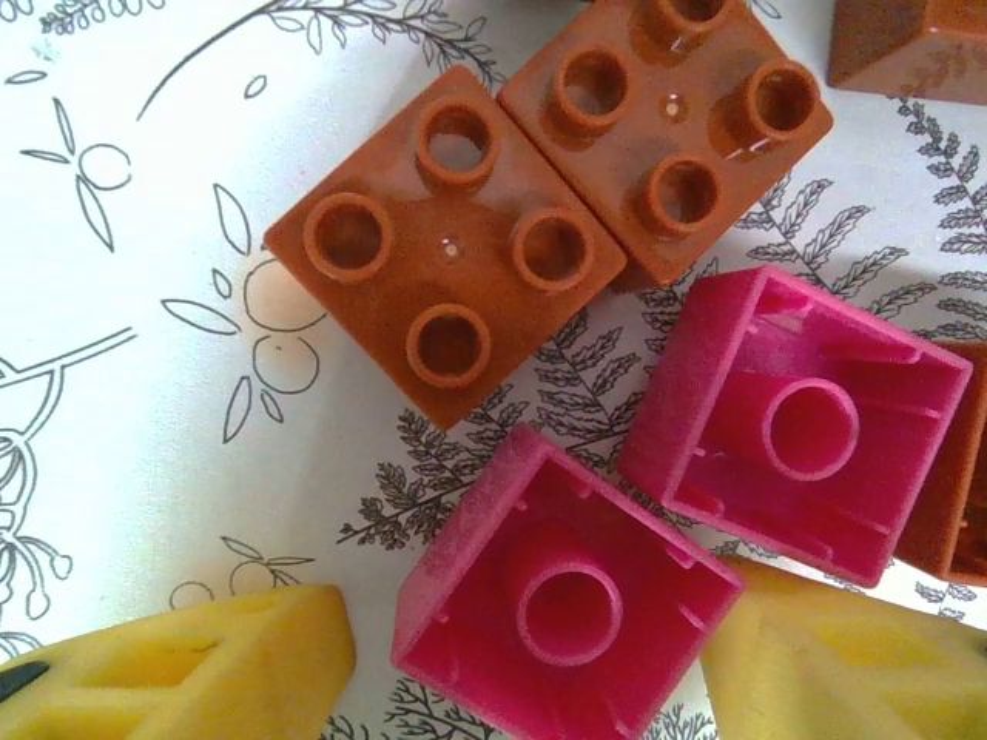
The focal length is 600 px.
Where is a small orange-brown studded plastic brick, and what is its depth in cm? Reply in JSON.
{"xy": [451, 250], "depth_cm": 6.9}
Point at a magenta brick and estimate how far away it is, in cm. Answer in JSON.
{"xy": [793, 417], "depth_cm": 8.0}
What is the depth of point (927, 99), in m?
0.097
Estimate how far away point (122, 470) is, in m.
0.086
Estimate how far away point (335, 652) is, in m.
0.092
